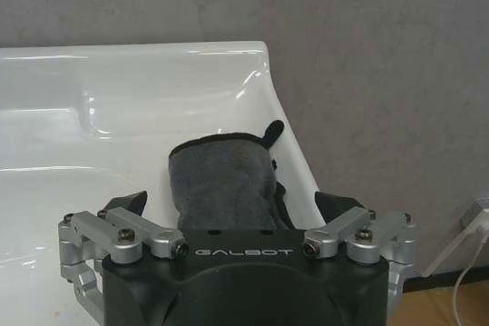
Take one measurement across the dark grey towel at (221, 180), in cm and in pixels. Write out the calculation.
Real size ~ 8.9 cm
Edge pixels: (170, 185), (276, 175)
Size in the image = sqrt((276 - 170)**2 + (185 - 175)**2) = 106 px
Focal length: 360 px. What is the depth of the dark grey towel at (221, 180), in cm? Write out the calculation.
Depth = focal length * real size / size in the image = 360 * 8.9 / 106 = 30.2 cm
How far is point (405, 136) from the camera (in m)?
0.611
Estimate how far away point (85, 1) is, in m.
0.383
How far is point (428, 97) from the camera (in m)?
0.559
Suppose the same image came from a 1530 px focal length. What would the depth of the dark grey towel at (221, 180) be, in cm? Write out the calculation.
Depth = focal length * real size / size in the image = 1530 * 8.9 / 106 = 128.5 cm
